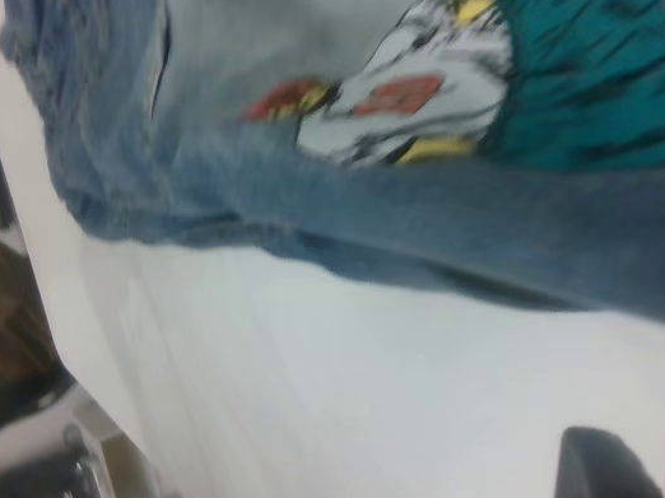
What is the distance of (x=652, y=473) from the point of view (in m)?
0.186

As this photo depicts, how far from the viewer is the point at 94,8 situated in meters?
0.344

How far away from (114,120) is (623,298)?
0.715 ft

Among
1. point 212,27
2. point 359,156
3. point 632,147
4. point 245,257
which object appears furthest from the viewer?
point 245,257

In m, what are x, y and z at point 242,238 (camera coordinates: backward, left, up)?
(-0.297, 0.034, 0.004)

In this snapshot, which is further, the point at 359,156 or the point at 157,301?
the point at 157,301

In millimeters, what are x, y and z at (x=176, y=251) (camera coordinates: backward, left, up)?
(-428, 86, -1)

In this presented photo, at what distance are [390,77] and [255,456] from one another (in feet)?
0.926

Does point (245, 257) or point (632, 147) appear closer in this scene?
point (632, 147)

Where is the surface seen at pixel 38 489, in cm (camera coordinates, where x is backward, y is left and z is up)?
(-317.1, 119.8, -98.6)

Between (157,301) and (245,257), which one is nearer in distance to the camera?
(245,257)

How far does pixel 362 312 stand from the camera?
278 mm

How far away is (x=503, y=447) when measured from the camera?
23.2 cm

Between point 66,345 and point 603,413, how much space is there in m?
0.709

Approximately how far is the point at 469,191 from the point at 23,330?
1.907 meters

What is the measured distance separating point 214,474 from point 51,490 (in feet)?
9.875

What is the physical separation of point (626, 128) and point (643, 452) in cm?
8.5

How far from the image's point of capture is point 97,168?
33.4cm

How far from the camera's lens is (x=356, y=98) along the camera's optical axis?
198mm

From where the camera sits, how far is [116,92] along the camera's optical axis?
0.298 m

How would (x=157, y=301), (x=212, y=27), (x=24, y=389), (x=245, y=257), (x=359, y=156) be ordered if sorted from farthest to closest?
(x=24, y=389), (x=157, y=301), (x=245, y=257), (x=212, y=27), (x=359, y=156)

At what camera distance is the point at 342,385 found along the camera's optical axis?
0.309m

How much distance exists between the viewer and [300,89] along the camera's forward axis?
0.695 feet
